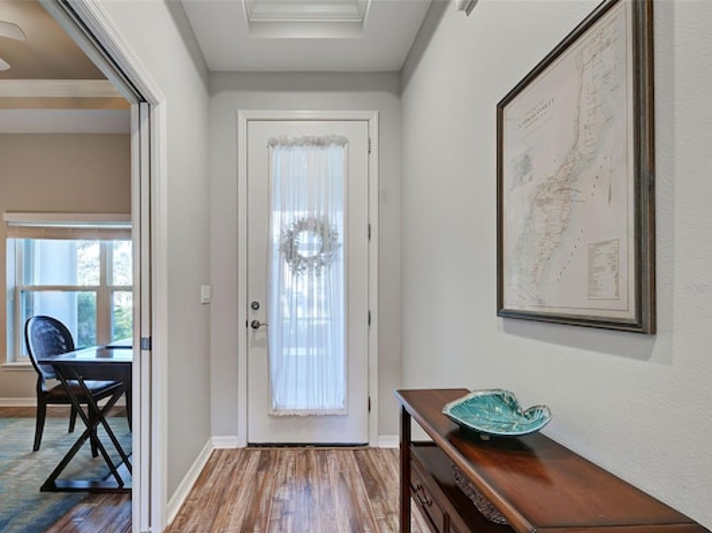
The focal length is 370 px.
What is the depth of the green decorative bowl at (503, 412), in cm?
110.2
